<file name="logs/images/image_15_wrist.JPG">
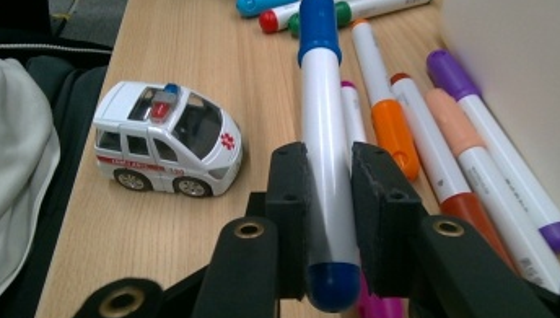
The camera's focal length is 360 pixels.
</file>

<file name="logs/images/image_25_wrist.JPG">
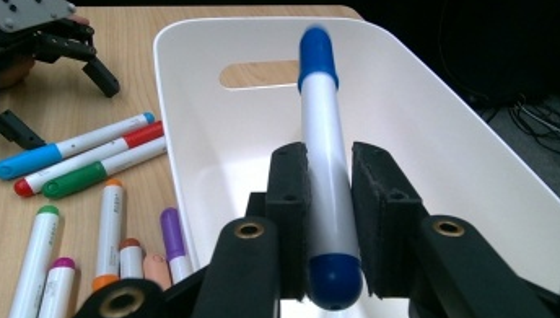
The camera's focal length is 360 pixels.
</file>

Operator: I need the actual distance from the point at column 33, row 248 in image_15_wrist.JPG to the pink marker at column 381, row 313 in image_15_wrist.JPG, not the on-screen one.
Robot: 202 mm
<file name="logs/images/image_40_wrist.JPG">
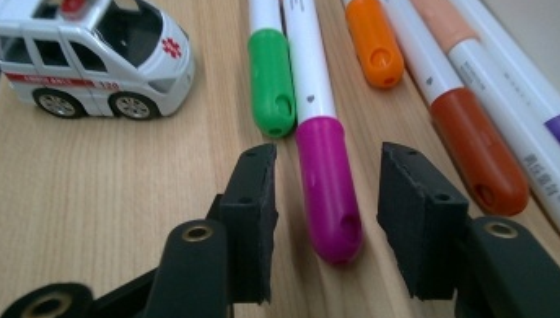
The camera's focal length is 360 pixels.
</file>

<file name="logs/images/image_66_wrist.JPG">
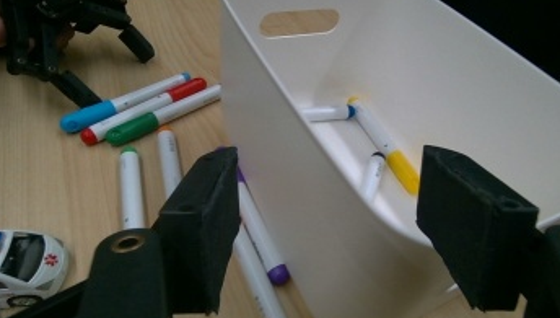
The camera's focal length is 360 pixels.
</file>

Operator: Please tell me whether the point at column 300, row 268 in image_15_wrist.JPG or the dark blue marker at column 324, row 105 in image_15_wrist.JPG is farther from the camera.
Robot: the dark blue marker at column 324, row 105 in image_15_wrist.JPG
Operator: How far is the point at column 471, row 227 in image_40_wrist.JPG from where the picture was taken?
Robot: 65 mm
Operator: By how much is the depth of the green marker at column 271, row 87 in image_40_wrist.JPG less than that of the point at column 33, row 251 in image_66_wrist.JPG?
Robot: 102 mm
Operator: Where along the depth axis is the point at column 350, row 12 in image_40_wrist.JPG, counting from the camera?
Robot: 157 mm
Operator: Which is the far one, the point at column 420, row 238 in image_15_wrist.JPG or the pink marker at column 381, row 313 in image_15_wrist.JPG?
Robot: the pink marker at column 381, row 313 in image_15_wrist.JPG
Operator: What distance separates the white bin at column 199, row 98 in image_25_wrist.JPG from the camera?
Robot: 283 mm
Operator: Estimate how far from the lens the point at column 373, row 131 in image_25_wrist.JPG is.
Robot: 319 mm
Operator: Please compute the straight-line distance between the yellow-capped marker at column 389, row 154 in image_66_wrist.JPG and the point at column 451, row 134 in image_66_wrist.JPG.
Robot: 61 mm
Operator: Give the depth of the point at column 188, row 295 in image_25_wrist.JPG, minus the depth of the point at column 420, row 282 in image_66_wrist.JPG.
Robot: -84 mm
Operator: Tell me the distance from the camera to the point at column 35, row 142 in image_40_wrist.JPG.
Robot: 135 mm
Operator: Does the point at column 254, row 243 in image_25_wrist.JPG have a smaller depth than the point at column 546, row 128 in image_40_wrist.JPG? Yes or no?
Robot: yes
